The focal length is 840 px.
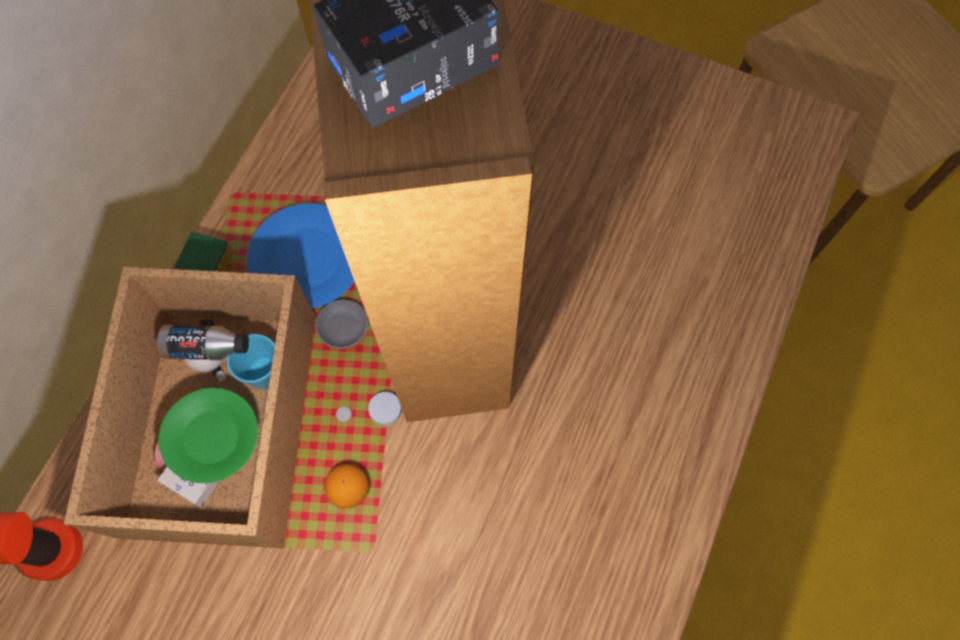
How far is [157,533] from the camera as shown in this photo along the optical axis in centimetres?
116.8

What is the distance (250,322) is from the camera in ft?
4.606

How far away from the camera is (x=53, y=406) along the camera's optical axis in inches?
68.64

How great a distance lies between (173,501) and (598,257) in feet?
2.621

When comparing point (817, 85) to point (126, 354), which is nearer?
point (126, 354)

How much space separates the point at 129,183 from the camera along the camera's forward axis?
168.8 cm

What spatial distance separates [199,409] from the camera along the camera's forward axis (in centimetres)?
125.1

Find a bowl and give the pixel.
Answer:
[341,324]

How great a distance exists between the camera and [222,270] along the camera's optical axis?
4.686 ft

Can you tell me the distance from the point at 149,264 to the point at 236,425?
2.561ft

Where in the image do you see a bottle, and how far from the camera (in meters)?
(199,342), 1.255 meters

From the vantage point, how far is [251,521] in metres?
1.123

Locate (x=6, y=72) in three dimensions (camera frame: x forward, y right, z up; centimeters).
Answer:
(128.9, -73.0, 38.2)

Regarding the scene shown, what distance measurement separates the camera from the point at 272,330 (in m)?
1.398

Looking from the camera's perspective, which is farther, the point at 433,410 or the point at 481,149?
the point at 433,410

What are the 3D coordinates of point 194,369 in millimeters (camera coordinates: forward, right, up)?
(1328, -454, -79)

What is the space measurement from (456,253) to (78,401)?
1362mm

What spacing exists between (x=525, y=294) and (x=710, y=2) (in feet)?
4.700

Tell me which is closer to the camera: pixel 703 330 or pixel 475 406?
pixel 475 406
